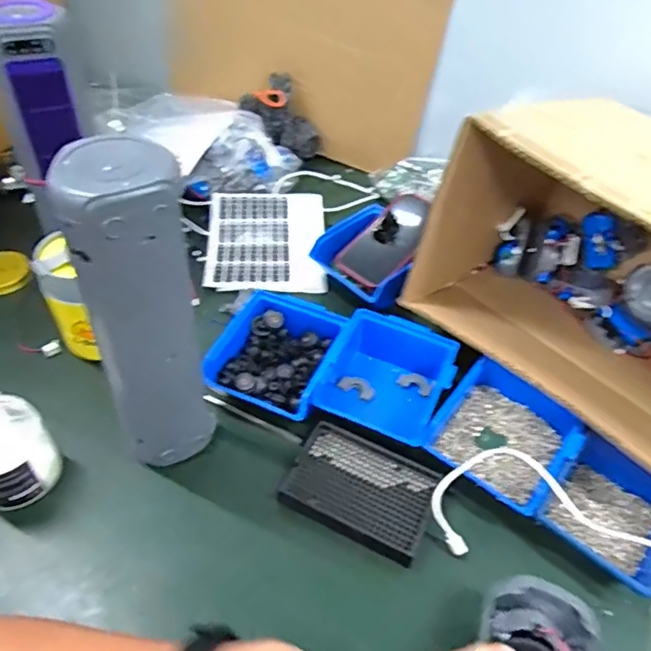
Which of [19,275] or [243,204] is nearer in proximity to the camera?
[19,275]

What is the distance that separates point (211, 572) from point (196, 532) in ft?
0.14

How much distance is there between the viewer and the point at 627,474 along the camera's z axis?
56.3cm

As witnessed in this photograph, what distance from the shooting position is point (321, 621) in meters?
0.47

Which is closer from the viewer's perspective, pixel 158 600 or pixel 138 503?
pixel 158 600

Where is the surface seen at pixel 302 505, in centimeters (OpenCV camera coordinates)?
(-2.2, 17.0, 53.4)

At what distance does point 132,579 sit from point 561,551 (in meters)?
0.39

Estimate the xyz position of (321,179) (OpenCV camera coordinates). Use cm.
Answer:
(-0.7, -23.7, 92.1)

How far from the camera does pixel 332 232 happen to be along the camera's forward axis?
29.49 inches

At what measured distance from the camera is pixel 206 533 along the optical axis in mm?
528

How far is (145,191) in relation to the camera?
1.176 ft

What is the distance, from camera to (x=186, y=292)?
17.80 inches

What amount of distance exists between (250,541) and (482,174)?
428 mm

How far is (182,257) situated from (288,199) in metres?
0.47

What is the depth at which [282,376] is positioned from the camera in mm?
635

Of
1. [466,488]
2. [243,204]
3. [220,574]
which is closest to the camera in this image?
[220,574]

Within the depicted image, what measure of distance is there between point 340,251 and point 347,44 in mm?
455

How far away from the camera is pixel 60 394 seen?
660mm

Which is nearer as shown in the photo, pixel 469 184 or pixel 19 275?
pixel 469 184

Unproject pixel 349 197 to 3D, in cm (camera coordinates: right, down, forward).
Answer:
(3.8, -20.3, 90.2)

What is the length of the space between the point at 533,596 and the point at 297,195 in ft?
2.07

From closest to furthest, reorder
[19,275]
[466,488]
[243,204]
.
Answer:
[466,488], [19,275], [243,204]

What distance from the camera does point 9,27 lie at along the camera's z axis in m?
0.52
